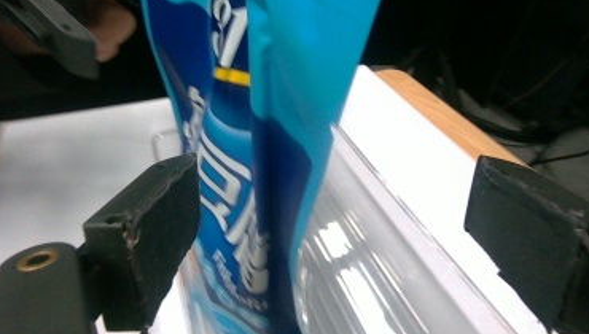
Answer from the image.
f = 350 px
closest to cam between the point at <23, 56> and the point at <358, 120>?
the point at <23, 56>
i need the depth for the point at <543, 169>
131.7 centimetres
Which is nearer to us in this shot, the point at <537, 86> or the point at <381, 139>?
the point at <381, 139>
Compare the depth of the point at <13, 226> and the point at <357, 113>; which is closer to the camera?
the point at <13, 226>
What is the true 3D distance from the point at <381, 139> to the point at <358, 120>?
4.4 centimetres
